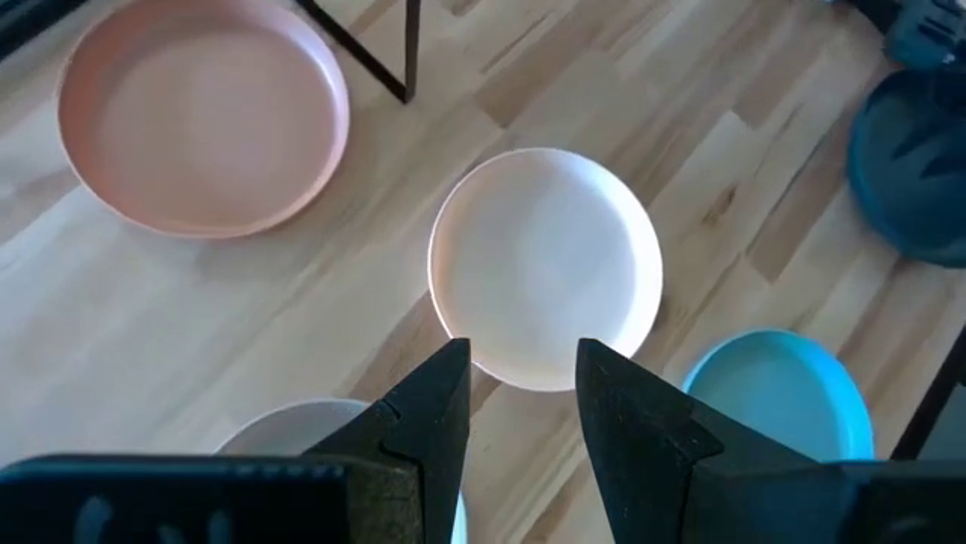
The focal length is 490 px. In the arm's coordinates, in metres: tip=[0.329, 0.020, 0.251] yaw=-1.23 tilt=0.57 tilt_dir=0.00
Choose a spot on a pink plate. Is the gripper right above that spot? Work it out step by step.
Pink plate: at (203, 108)
Going straight down, the gripper lands at: (427, 366)
Gap right in the image: about -0.169 m
Gap up in the image: about 0.186 m
Image right, in the arm's axes = (cos(yaw), sin(yaw)) = (cos(-1.23), sin(-1.23)) = (0.334, -0.942)
Image up, in the arm's axes = (-sin(yaw), cos(yaw)) = (0.942, 0.334)
Move = gap right * image right + gap up * image up = -0.169 * (0.334, -0.942) + 0.186 * (0.942, 0.334) = (0.119, 0.221) m
New position = tip + move = (0.329, 0.020) + (0.119, 0.221) = (0.448, 0.241) m
Length of the move = sqrt(0.119^2 + 0.221^2) = 0.251 m
Lined up (within 0.02 m)? 0.251 >= 0.02, so no
